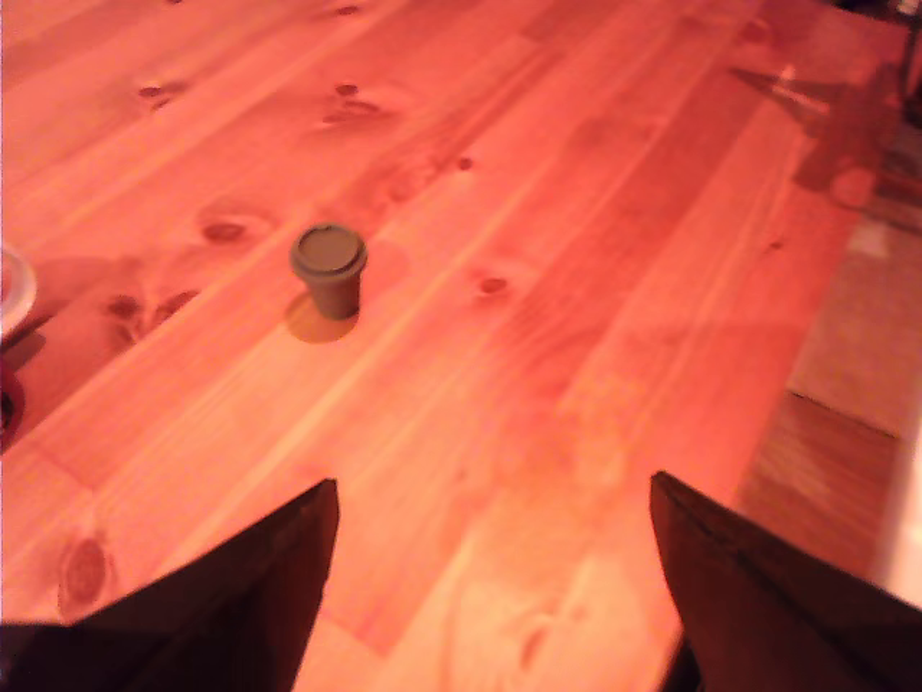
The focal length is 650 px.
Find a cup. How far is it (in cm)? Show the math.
Location: (327, 255)
Edges: (319, 311), (333, 225)
Size in the image = sqrt((333 - 319)^2 + (311 - 225)^2) = 87 px
True size ≈ 4.3 cm
Depth = focal length * true size / size in the image = 650 * 4.3 / 87 = 32.1 cm
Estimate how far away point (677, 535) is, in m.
0.110
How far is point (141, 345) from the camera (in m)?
0.316
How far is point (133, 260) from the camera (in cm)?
34.9
